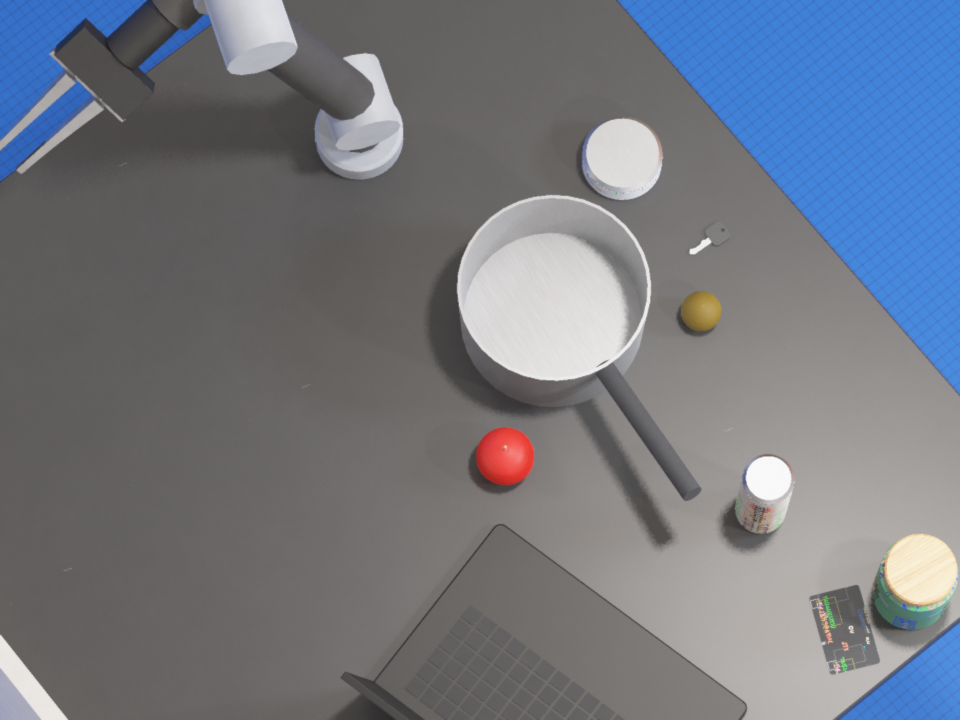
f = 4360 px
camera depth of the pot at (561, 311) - 4.61m
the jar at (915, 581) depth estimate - 4.42m
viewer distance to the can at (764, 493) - 4.42m
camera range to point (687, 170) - 4.66m
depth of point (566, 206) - 4.55m
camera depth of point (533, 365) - 4.59m
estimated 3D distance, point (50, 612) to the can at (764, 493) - 0.75m
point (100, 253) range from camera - 4.63m
